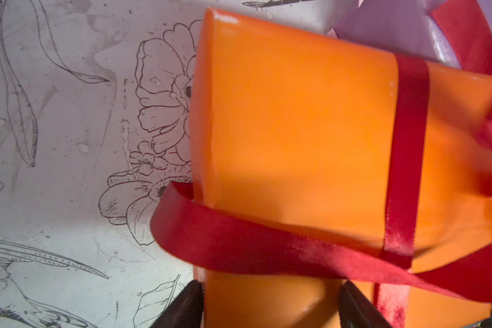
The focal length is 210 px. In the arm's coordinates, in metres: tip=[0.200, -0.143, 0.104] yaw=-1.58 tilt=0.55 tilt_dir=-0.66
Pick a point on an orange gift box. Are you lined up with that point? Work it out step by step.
Orange gift box: at (290, 136)
Going straight down, the gripper lands at: (271, 293)
Error right in the image ≈ 0.003 m
Error up in the image ≈ 0.064 m
Image right, in the arm's axes = (cos(yaw), sin(yaw)) = (cos(-1.58), sin(-1.58)) = (-0.009, -1.000)
Image up, in the arm's axes = (-sin(yaw), cos(yaw)) = (1.000, -0.009)
Move = error right × image right + error up × image up = 0.003 × (-0.009, -1.000) + 0.064 × (1.000, -0.009) = (0.064, -0.004) m
New position = tip + move = (0.200, -0.143) + (0.064, -0.004) = (0.264, -0.147) m
Length of the move = √(0.064² + (-0.004)²) = 0.064 m
Lined up (within 0.02 m)? 0.064 ≥ 0.02, so no
